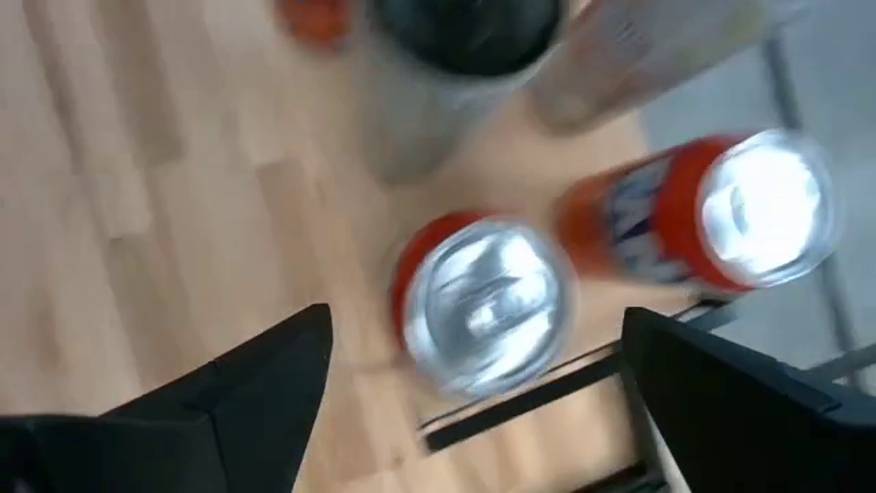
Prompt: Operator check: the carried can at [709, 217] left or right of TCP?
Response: Right

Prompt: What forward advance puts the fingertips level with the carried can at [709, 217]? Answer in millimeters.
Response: 57mm

